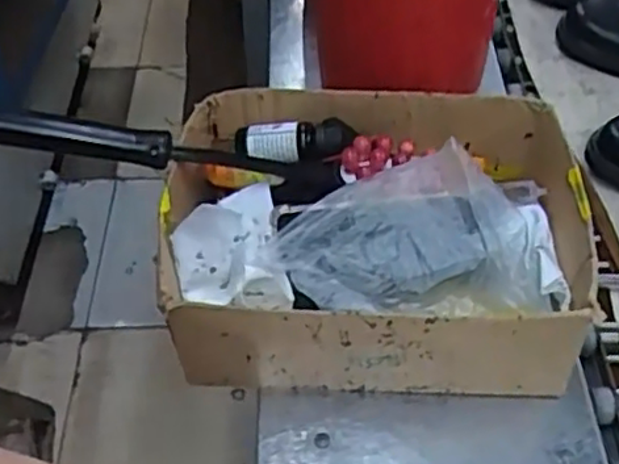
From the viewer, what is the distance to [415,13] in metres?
0.546

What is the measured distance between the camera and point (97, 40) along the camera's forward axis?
1948 mm

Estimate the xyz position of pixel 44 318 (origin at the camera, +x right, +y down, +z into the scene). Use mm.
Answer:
(-487, 159, 1448)

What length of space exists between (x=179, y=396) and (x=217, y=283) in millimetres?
912

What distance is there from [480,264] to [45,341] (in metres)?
1.104

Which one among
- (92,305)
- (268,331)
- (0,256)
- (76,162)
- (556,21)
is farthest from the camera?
(76,162)

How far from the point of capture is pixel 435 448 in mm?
523

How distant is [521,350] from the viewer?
0.491 m

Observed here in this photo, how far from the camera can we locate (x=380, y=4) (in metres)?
0.565

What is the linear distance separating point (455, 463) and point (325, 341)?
0.124 m

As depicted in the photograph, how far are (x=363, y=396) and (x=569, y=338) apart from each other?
0.148m

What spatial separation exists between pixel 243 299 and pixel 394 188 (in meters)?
0.132

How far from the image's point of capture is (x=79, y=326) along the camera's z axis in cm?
143.2

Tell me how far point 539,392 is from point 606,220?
0.735 ft

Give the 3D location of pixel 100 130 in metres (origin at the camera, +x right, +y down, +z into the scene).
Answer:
(-0.143, -0.069, 0.540)

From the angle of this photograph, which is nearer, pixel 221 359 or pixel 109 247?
pixel 221 359

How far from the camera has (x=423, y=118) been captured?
597mm

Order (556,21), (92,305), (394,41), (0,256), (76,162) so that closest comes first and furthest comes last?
(394,41)
(556,21)
(0,256)
(92,305)
(76,162)

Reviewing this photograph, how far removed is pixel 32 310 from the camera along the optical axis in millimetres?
1460

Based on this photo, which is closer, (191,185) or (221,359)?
(221,359)

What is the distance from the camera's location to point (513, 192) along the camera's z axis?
1.885 ft

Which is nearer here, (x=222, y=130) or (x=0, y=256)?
(x=222, y=130)

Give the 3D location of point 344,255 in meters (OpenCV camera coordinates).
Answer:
(0.023, 0.015, 0.508)
